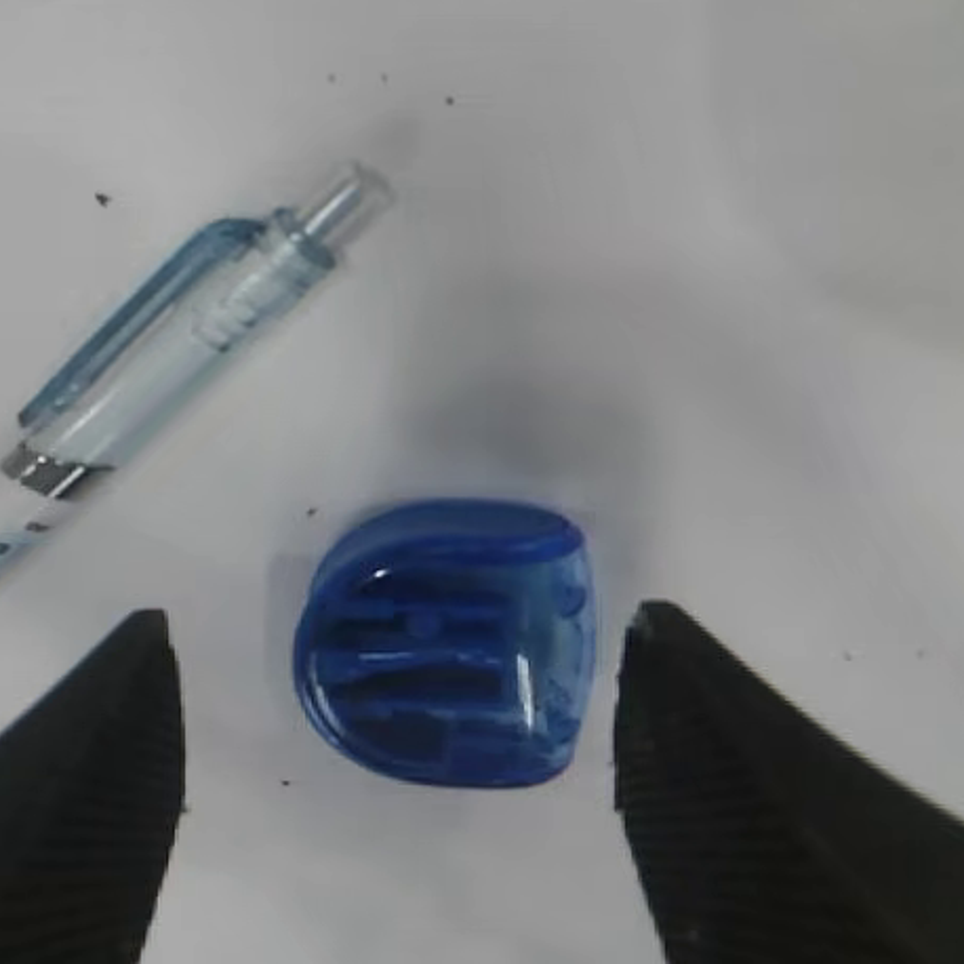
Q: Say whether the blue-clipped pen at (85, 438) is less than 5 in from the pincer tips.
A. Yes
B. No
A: A
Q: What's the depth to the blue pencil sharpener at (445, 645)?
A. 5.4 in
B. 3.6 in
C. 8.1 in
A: A
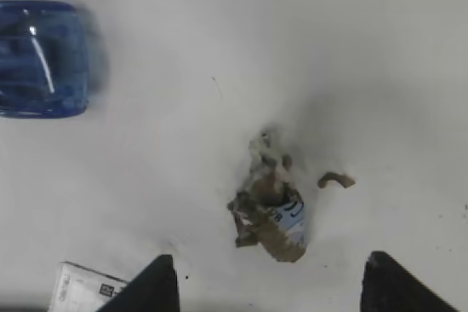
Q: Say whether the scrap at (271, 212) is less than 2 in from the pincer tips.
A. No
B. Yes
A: B
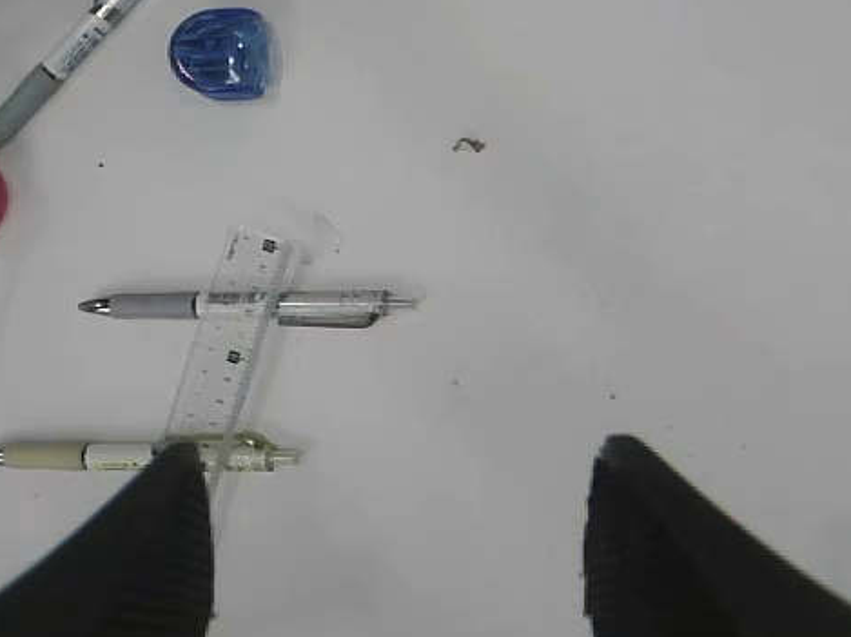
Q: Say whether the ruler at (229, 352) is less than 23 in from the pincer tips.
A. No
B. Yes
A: B
